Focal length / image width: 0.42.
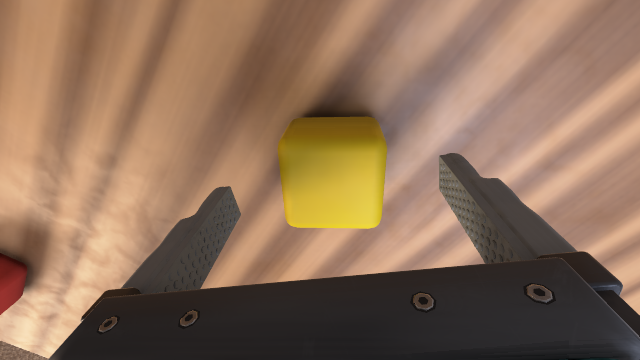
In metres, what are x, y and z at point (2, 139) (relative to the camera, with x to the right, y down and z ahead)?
(-0.242, -0.031, 0.214)

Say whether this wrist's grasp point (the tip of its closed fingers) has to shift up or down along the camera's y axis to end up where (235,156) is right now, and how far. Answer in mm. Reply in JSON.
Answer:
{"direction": "up", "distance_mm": 21}

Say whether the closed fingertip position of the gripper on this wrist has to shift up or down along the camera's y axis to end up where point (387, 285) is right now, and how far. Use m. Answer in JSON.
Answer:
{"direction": "down", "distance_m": 0.019}

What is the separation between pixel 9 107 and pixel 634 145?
16.84 inches

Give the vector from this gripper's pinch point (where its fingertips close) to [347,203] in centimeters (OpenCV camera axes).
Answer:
(0.9, 0.9, 0.7)

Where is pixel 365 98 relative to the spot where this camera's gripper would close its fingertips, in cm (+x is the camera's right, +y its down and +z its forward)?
(2.3, -5.6, 2.8)

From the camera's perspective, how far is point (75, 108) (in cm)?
19.8

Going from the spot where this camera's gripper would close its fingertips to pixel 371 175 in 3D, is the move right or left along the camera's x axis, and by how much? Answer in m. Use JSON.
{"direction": "right", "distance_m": 0.021}

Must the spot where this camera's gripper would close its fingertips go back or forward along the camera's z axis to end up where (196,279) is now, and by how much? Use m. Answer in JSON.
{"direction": "back", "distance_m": 0.038}

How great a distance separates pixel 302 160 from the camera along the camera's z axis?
149 mm

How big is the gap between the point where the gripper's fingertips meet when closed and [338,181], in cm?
0.5

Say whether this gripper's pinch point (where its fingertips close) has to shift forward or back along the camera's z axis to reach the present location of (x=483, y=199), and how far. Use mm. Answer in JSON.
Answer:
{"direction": "back", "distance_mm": 51}

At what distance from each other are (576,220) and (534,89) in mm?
113

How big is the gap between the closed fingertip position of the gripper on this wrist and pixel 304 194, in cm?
1.7

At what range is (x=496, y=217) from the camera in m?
0.092

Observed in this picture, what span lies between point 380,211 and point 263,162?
94 mm

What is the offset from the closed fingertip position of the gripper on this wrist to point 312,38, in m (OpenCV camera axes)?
(-0.011, -0.088, 0.014)

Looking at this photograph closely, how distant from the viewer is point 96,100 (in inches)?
7.63

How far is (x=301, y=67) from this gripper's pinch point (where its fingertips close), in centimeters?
7.9

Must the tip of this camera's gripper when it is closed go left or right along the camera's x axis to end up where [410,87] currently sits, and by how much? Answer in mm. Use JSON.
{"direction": "right", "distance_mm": 50}
